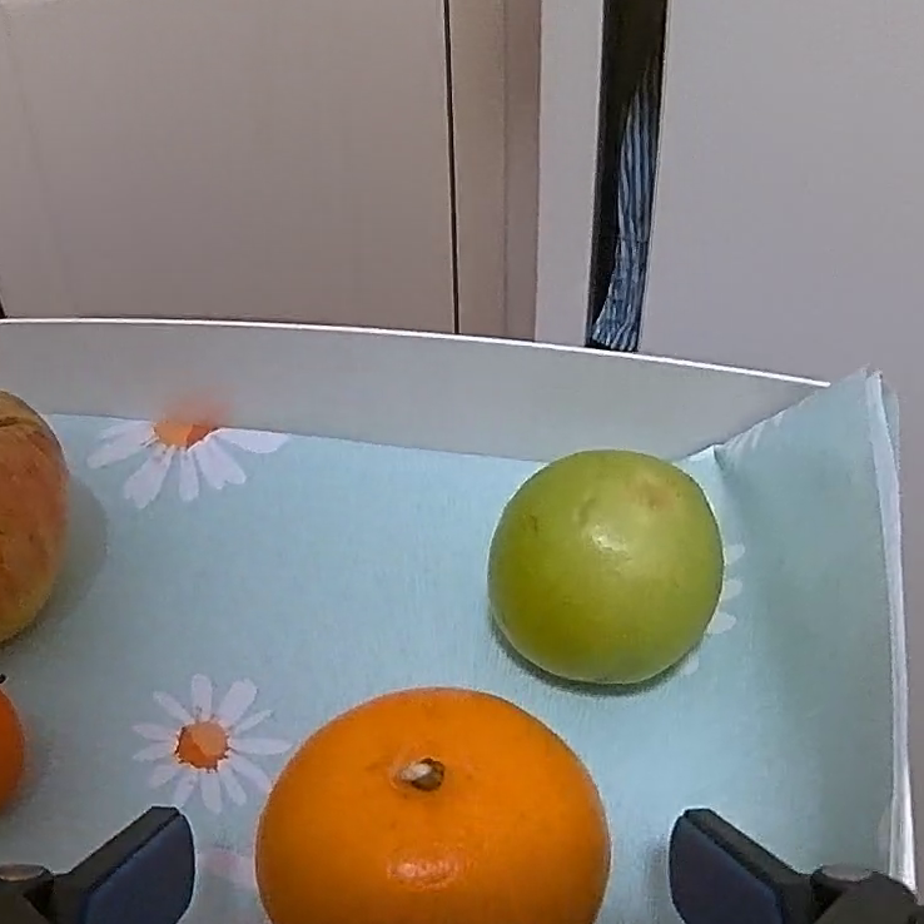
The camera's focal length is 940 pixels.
Operator: Which of the large orange near [428, 835] or the small green fruit near [610, 552] could the wrist camera touch with a shorter straight move?
Robot: the large orange
Operator: Copying the photo's arrangement of the small green fruit near [610, 552] and the large orange near [428, 835] onto a shelf, which side would the large orange near [428, 835] occupy, left or right?
Robot: left
Operator: In image terms, which way, right or left, should the gripper shift to go from the small green fruit near [610, 552] over to the large orange near [428, 835]?
Robot: left
